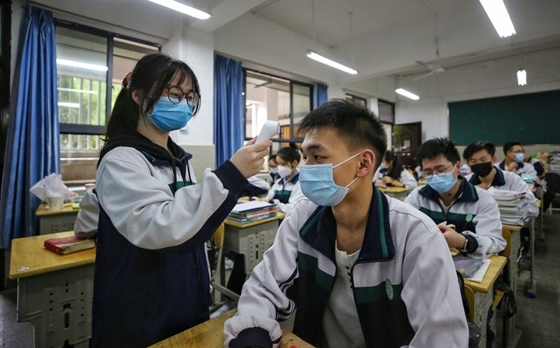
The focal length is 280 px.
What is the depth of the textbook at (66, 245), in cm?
164.6
